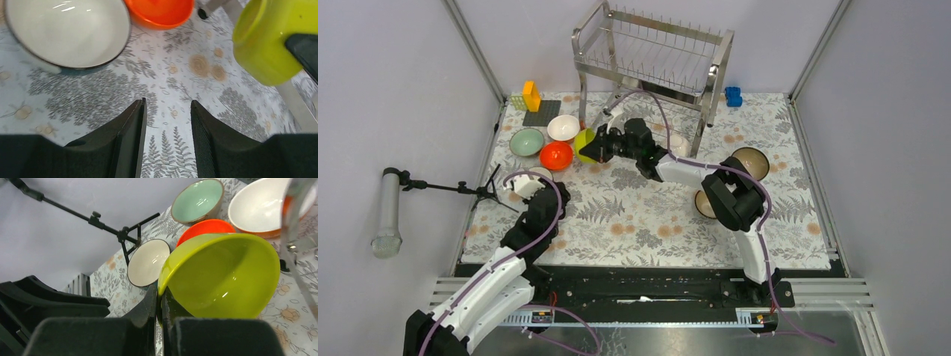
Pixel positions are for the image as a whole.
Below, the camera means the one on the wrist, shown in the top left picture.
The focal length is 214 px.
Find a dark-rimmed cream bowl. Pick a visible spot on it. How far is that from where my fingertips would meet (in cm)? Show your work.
Where the fingertips would meet: pixel (167, 102), depth ≈ 14.9 cm
Dark-rimmed cream bowl: pixel (68, 16), depth ≈ 26.2 cm
Forward = object depth - fingertip depth = 26.2 - 14.9 = 11.3 cm
Right of the fingertips ≈ -12.4 cm
Down from the fingertips ≈ -9.2 cm
Total distance = sqrt(forward^2 + right^2 + down^2) = sqrt(11.3^2 + (-12.4)^2 + (-9.2)^2) = 19.1 cm
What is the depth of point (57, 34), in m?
0.254
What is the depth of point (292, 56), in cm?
18.1
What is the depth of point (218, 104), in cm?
34.9
